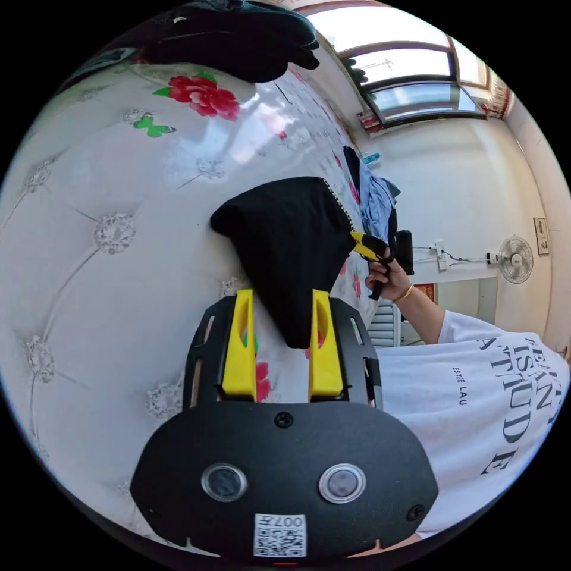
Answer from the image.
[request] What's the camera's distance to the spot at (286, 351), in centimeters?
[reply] 24.1 cm from the camera.
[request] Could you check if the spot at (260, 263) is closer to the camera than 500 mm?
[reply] Yes
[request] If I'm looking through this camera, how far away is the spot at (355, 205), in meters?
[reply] I'd say 0.753 m.
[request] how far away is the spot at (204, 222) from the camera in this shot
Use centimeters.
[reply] Roughly 16.2 cm.
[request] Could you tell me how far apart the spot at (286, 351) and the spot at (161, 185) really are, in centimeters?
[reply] It's about 26.2 cm.
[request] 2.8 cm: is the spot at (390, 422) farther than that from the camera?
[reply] Yes
